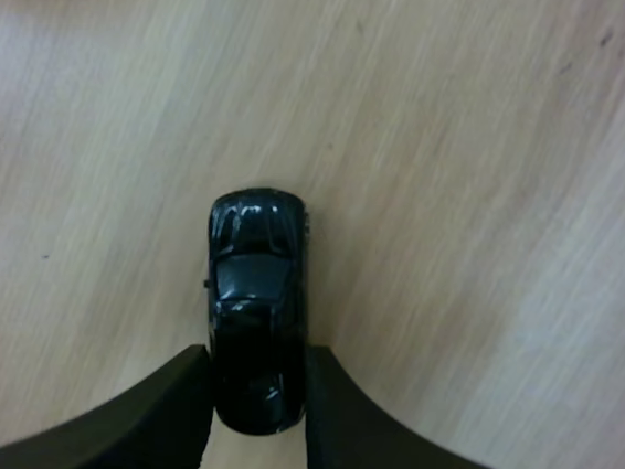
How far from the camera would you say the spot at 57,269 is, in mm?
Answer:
145mm
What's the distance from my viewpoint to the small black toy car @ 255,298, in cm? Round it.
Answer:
11cm
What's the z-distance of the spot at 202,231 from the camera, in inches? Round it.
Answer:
5in
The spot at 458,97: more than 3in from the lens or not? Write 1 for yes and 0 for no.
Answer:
1
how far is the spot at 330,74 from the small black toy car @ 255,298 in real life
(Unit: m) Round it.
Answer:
0.07m
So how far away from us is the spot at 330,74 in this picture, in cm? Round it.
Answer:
13cm
